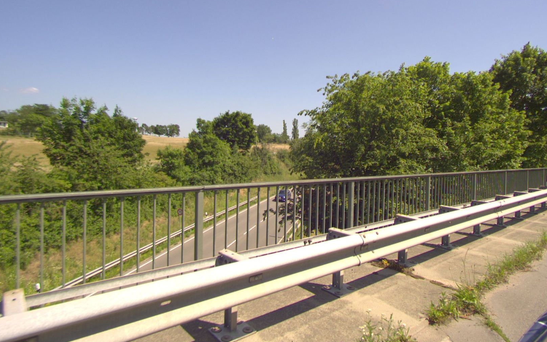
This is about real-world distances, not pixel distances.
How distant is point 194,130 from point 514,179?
4328 cm

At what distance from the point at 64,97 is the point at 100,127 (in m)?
3.68

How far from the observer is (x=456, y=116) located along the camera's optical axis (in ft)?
50.0

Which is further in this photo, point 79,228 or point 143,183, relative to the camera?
point 143,183

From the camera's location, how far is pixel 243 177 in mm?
57908

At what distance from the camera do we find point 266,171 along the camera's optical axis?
76.0m

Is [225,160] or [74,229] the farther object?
[225,160]

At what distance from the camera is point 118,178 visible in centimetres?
2727

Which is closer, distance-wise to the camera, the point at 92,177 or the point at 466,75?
the point at 466,75

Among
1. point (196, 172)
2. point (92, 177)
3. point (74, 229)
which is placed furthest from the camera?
point (196, 172)

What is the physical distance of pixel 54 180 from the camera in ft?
77.9

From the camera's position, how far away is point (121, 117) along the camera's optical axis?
32670 millimetres

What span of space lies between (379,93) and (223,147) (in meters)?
42.3

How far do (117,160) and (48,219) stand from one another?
25.0 ft

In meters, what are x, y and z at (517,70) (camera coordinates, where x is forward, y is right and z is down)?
(20.95, 15.58, -6.13)

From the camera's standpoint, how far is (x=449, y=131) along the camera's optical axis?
42.8 ft

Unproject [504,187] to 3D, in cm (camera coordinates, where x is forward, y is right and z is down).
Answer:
(983, 681, 45)

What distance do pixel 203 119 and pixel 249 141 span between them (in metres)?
14.5

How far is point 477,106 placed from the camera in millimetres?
15203

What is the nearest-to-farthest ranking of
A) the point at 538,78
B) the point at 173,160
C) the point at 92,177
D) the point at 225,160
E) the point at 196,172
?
the point at 538,78 < the point at 92,177 < the point at 173,160 < the point at 196,172 < the point at 225,160

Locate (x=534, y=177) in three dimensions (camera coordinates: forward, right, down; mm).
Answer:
(12169, 9556, 239)

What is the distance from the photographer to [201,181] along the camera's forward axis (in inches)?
1782

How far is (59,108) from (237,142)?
1557 inches
